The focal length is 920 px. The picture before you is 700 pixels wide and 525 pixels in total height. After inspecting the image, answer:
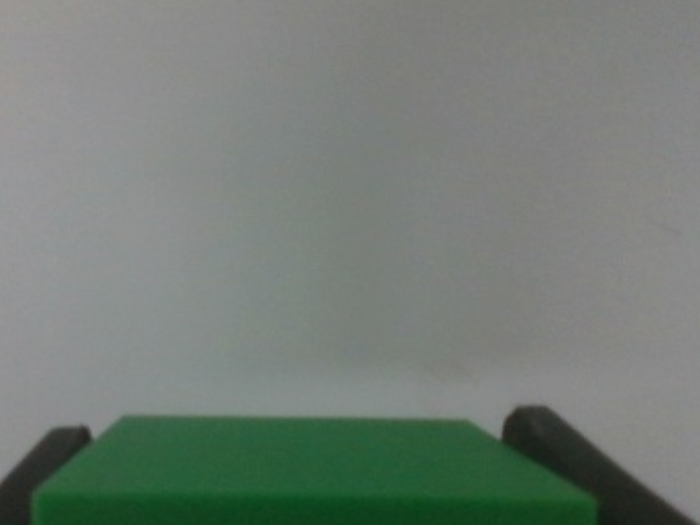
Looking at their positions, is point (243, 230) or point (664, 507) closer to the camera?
point (664, 507)

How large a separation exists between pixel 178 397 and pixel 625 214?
0.311ft

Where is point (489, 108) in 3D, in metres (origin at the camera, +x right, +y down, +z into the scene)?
(0.027, -0.030, 0.182)

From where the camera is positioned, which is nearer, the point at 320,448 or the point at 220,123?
the point at 320,448

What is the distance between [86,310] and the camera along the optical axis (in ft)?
0.57

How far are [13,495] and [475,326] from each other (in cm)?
10.8

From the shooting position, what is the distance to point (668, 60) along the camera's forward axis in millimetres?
185

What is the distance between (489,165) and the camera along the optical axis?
18.2cm

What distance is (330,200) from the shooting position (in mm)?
179

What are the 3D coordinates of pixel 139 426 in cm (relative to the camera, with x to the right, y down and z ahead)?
(-3.1, 2.4, 13.4)

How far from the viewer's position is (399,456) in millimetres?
115

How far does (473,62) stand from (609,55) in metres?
0.03

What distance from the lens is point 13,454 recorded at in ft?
0.57

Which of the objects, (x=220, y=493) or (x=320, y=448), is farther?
(x=320, y=448)

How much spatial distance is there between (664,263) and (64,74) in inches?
4.81

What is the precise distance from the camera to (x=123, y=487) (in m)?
0.09

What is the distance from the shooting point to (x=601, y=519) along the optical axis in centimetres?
9.0
